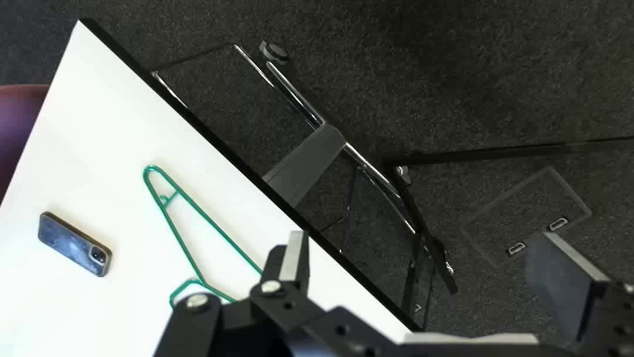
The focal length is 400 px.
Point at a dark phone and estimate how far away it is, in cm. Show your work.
Pixel: (75, 245)
Edge pixels: (39, 223), (109, 266)
Size in pixels = √((109 - 39)² + (266 - 223)²) = 82 px
Actual size ≈ 15.5 cm
Depth = focal length · actual size / size in pixels = 400 · 15.5 / 82 = 75.6 cm
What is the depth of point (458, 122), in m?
1.224
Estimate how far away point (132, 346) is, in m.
0.864
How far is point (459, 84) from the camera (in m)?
1.179
